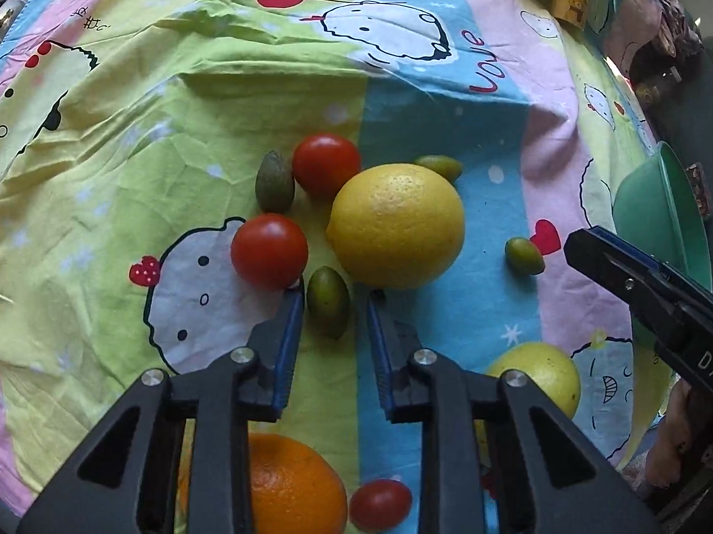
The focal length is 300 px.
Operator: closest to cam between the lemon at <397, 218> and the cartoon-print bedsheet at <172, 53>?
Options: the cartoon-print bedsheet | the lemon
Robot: the lemon
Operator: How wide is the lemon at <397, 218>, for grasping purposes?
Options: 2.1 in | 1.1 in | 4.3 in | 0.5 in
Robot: 2.1 in
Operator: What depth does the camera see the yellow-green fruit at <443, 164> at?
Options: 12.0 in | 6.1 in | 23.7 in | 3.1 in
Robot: 6.1 in
